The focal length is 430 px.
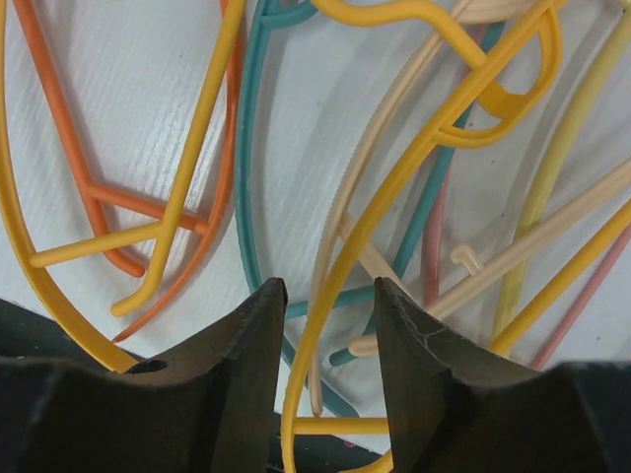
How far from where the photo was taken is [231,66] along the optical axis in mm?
189

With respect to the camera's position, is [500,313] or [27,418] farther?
[500,313]

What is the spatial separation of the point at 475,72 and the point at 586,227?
10.1cm

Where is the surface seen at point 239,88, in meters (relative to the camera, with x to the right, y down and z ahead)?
(-0.034, -0.066, 0.191)

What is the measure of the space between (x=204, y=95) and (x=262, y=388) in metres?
0.126

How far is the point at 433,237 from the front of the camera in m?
0.201

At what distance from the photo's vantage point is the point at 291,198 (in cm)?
20.3

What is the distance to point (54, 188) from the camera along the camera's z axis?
0.204 metres

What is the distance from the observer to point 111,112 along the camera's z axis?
0.648ft

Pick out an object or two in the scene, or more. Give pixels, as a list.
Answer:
- yellow-orange hanger (387,189)

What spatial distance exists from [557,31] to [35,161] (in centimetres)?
23.6

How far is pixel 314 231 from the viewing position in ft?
0.673

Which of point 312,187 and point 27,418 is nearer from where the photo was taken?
point 27,418

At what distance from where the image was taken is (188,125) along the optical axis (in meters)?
0.198

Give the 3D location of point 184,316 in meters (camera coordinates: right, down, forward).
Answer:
(-0.065, 0.040, 0.214)

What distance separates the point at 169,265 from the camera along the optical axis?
0.208 metres

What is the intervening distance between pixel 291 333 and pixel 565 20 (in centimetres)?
19.3

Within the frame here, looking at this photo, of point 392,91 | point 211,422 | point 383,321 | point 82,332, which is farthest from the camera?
point 82,332
